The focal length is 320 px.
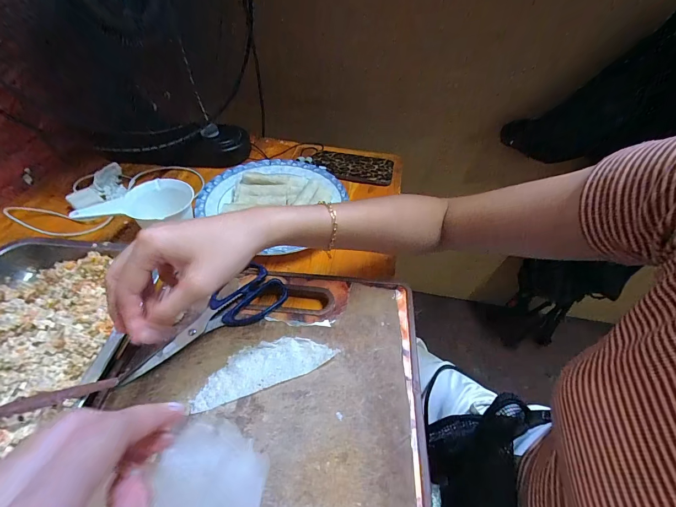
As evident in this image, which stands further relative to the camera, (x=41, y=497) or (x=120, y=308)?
(x=120, y=308)

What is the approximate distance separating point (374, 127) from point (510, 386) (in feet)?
3.164

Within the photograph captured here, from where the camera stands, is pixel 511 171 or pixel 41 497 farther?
pixel 511 171

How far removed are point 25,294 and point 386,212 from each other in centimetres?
40.6

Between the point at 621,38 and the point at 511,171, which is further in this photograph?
the point at 511,171

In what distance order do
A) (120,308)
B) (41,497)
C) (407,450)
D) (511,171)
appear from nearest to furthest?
1. (41,497)
2. (120,308)
3. (407,450)
4. (511,171)

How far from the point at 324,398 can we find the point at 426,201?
0.228 meters

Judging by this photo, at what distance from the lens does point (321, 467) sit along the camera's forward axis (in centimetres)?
26.5

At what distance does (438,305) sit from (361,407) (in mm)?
1062

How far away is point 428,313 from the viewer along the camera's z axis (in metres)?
1.274

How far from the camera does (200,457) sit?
183mm

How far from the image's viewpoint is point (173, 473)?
0.173 meters

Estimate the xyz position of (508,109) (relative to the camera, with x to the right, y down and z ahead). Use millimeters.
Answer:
(417, -354, 789)

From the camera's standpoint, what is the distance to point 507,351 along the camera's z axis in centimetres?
116.5

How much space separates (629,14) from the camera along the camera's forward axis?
643 millimetres

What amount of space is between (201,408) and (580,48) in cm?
92.1

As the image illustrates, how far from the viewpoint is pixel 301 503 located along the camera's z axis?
24.7cm

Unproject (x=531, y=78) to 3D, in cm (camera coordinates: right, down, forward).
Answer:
(42.4, -38.4, 70.5)

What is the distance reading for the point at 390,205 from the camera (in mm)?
334

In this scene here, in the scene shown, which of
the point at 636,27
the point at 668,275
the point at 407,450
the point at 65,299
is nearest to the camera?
the point at 668,275

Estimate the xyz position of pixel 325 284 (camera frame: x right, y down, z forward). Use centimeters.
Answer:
(-1.6, 3.8, 39.5)

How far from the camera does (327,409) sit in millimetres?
296

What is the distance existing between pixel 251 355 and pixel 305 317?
70mm
